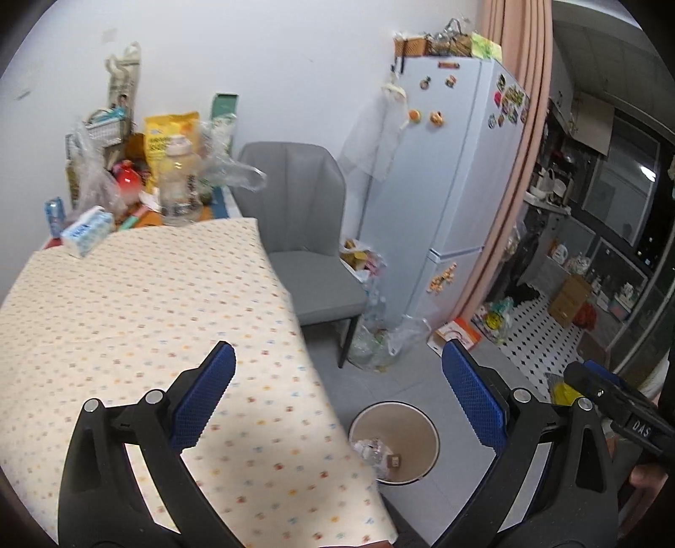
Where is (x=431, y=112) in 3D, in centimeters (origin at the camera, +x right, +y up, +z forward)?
(39.1, 65.5, 87.8)

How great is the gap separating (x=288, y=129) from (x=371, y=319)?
0.986 m

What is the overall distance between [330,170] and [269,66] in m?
0.535

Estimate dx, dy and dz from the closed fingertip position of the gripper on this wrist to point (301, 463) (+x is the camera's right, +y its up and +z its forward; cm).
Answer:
(-3.7, -16.4, 8.1)

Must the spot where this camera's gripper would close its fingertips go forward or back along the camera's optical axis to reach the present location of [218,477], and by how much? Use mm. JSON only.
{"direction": "forward", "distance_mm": 45}

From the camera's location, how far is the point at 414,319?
1102mm

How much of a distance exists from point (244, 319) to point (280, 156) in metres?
0.833

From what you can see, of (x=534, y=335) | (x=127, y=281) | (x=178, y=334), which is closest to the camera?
(x=178, y=334)

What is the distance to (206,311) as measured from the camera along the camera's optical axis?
14.24 inches

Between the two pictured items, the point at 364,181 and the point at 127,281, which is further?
the point at 364,181

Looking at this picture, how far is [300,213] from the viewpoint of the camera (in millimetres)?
1078

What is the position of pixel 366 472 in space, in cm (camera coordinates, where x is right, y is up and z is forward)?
(3.3, -22.4, 22.1)

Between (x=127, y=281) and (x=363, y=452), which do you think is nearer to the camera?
(x=127, y=281)

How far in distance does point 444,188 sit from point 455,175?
75mm

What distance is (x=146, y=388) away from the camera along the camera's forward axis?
22.9 centimetres

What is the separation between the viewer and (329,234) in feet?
3.667

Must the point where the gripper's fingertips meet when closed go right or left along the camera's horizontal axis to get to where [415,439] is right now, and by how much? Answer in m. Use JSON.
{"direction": "right", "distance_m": 0.226}

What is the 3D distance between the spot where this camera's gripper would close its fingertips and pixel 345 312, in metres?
0.794

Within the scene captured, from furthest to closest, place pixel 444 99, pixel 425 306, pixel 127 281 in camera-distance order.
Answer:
pixel 425 306 > pixel 444 99 > pixel 127 281

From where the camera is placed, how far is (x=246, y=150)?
0.905 meters

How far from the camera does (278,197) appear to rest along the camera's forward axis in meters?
1.014

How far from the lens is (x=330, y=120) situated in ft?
3.411

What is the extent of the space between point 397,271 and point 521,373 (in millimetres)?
1100

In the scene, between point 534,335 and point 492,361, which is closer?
point 492,361

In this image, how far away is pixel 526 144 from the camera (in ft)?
2.948

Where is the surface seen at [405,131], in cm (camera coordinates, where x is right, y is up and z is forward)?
(30.8, 62.7, 102.1)

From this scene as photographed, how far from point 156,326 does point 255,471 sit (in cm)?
25.0
